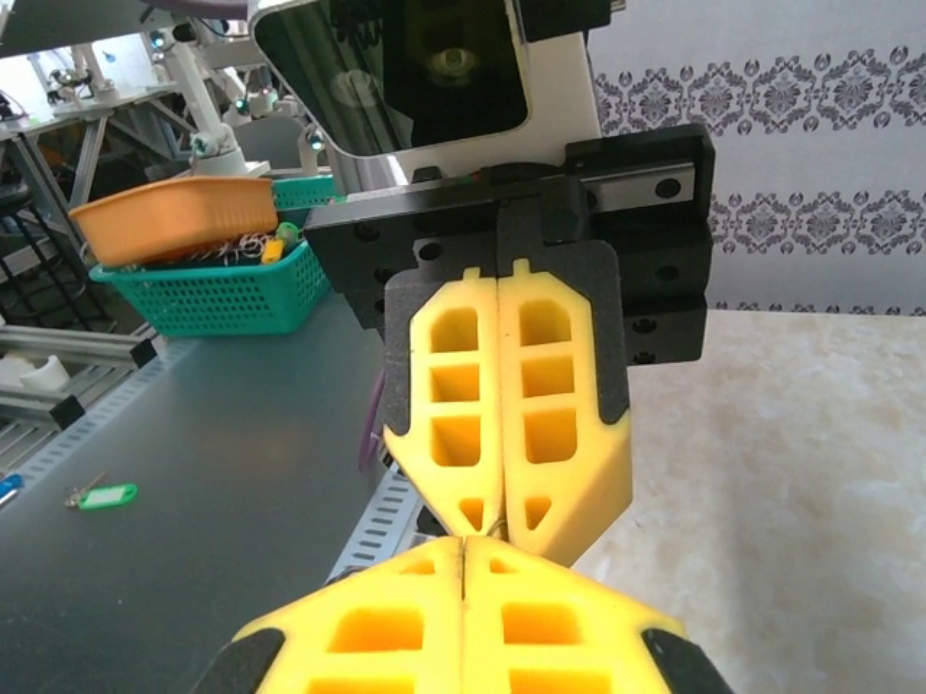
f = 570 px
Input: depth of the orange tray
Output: 61.1 centimetres
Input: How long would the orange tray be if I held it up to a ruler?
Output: 22.5 centimetres
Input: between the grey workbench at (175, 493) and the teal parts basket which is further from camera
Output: the teal parts basket
